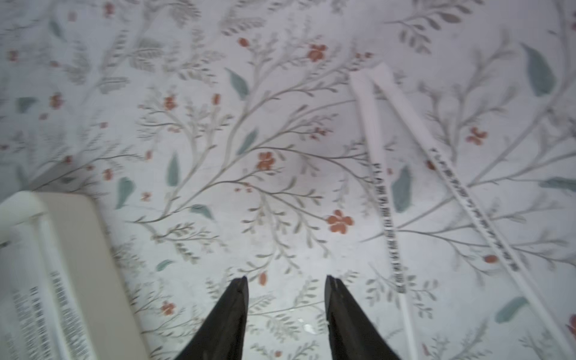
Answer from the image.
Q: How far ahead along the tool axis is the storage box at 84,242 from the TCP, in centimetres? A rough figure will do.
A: 8 cm
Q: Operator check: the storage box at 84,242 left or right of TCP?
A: Left
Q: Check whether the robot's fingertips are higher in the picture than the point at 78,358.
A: Yes
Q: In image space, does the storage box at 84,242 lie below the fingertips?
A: No
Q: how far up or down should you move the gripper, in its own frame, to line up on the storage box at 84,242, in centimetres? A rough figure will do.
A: Down: 5 cm
